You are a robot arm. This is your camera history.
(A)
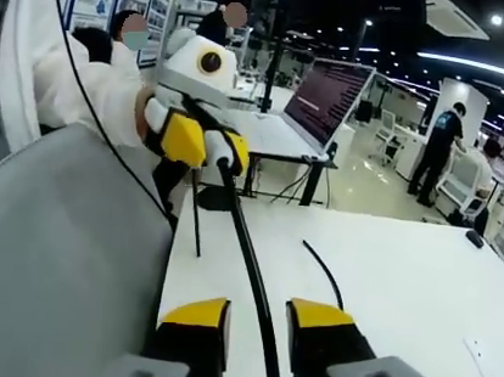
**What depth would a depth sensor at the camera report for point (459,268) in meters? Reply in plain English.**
Estimated at 0.545 m.

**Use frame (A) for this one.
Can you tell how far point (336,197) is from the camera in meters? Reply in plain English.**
Depth: 2.510 m.

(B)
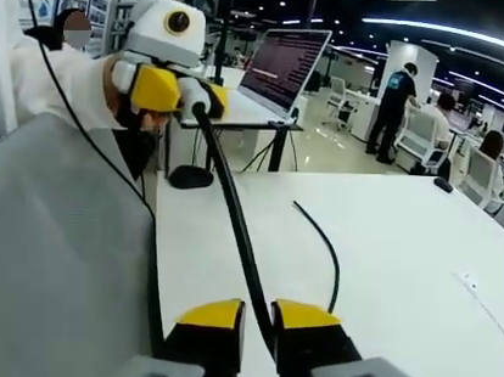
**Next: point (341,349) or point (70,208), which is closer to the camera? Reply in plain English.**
point (341,349)

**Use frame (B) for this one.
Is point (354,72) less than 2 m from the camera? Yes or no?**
No

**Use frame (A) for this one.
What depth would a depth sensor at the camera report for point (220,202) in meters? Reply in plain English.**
I'd estimate 0.575 m.

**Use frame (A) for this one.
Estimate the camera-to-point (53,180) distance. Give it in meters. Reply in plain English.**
0.206 m.

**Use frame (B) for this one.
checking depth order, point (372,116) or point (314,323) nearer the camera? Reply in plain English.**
Point (314,323) is closer.

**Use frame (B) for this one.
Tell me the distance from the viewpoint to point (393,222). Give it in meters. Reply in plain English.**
Approximately 0.563 m.

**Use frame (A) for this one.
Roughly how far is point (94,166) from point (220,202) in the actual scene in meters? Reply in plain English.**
Estimated: 0.328 m.

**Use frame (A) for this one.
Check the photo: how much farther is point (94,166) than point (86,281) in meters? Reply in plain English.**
Point (94,166) is farther by 0.057 m.

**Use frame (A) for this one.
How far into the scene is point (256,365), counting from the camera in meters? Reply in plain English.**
The depth is 0.273 m.

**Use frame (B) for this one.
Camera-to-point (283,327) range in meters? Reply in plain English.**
It's roughly 0.086 m from the lens.

